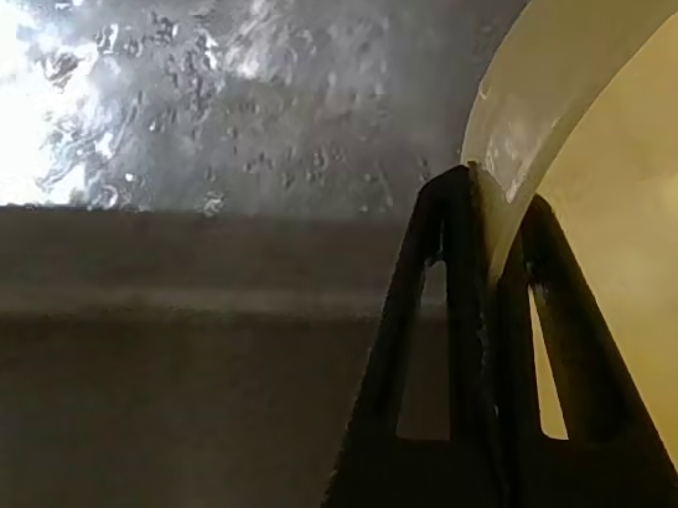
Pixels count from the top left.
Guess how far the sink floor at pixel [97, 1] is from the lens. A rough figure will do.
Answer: 0.34 m
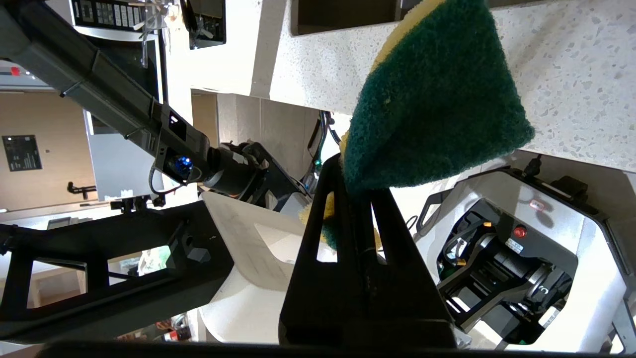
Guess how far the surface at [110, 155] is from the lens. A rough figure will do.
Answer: 1.53 m
